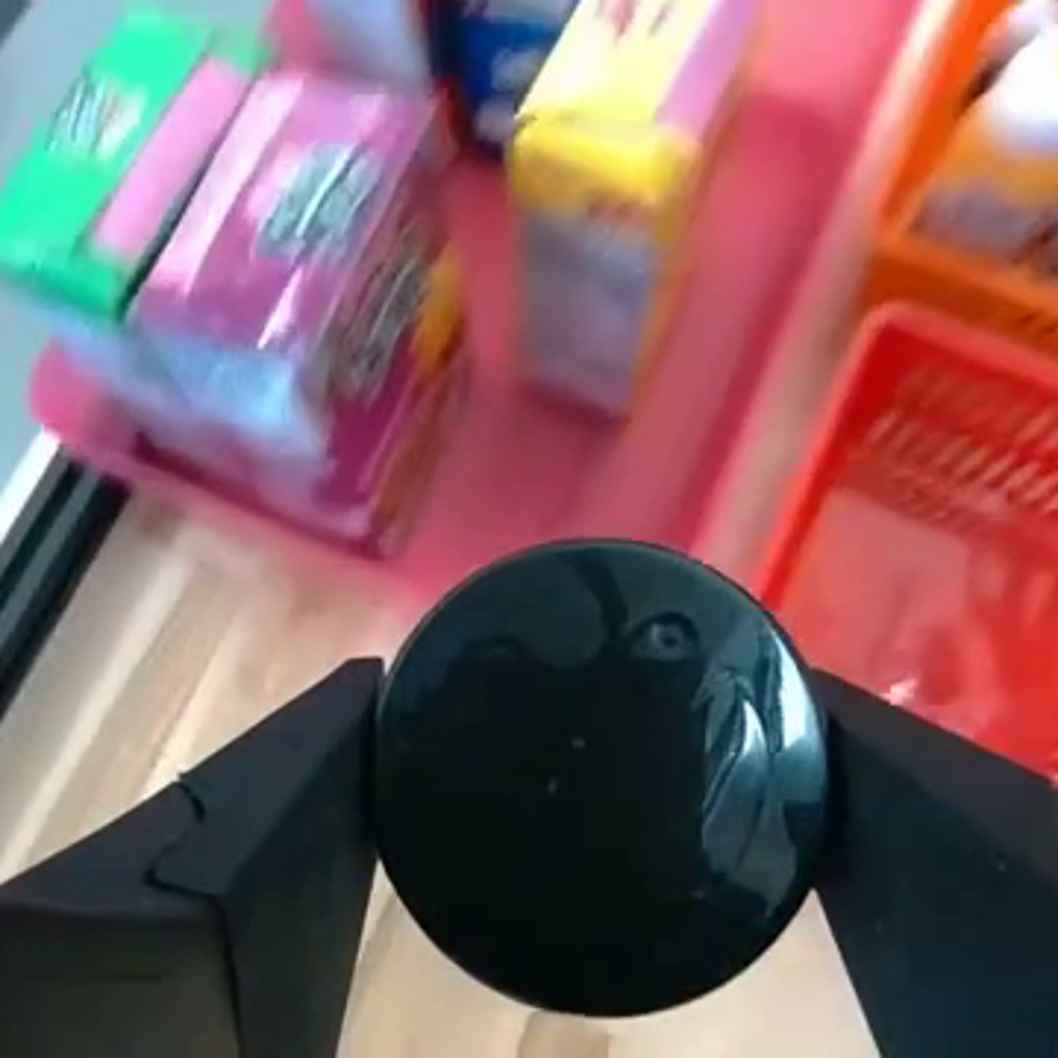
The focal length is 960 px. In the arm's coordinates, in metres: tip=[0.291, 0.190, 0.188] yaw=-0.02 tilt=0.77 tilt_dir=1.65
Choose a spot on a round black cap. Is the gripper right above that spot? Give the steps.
Round black cap: pixel (601, 771)
Going straight down, the gripper lands at: (587, 705)
Gap right in the picture: about 0.001 m
Gap up in the picture: about -0.011 m
Picture right, in the arm's axes = (cos(yaw), sin(yaw)) = (cos(-0.02), sin(-0.02)) = (1.000, -0.020)
Picture up, in the arm's axes = (-sin(yaw), cos(yaw)) = (0.020, 1.000)
Move = gap right * picture right + gap up * picture up = 0.001 * (1.000, -0.020) + (-0.011) * (0.020, 1.000) = (0.001, -0.011) m
New position = tip + move = (0.291, 0.190) + (0.001, -0.011) = (0.292, 0.179) m
Length of the move = sqrt(0.001^2 + (-0.011)^2) = 0.011 m
Lined up (within 0.02 m)? 0.011 < 0.02, so yes
